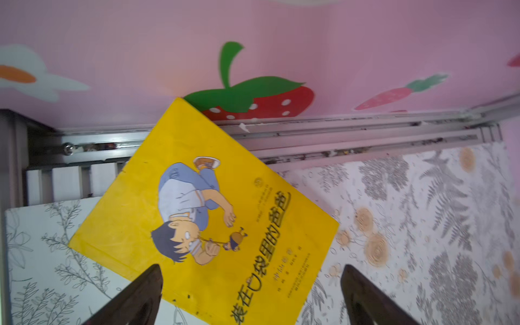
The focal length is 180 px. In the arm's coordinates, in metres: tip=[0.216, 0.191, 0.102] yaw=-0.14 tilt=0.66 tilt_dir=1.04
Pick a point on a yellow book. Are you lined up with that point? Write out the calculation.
Yellow book: pixel (202, 202)
Going straight down, the gripper lands at: (226, 240)
Offset right in the image ≈ -0.023 m
Offset up in the image ≈ 0.033 m
Image right, in the arm's axes = (cos(yaw), sin(yaw)) = (cos(-0.14), sin(-0.14)) = (0.990, -0.140)
Image up, in the arm's axes = (-sin(yaw), cos(yaw)) = (0.140, 0.990)
Move = offset right × image right + offset up × image up = -0.023 × (0.990, -0.140) + 0.033 × (0.140, 0.990) = (-0.018, 0.036) m
Target = tip + move = (0.216, 0.191) + (-0.018, 0.036) = (0.198, 0.227) m
Length of the move = √((-0.018)² + 0.036²) = 0.040 m
Lined up (within 0.02 m)? 0.040 ≥ 0.02, so no
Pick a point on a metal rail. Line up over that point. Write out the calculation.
Metal rail: pixel (366, 132)
Going straight down, the gripper lands at: (226, 240)
Offset right in the image ≈ 0.217 m
Offset up in the image ≈ 0.129 m
Image right, in the arm's axes = (cos(yaw), sin(yaw)) = (cos(-0.14), sin(-0.14)) = (0.990, -0.140)
Image up, in the arm's axes = (-sin(yaw), cos(yaw)) = (0.140, 0.990)
Move = offset right × image right + offset up × image up = 0.217 × (0.990, -0.140) + 0.129 × (0.140, 0.990) = (0.233, 0.097) m
Target = tip + move = (0.216, 0.191) + (0.233, 0.097) = (0.449, 0.288) m
Length of the move = √(0.233² + 0.097²) = 0.252 m
Already lined up (within 0.02 m)? 0.252 ≥ 0.02, so no
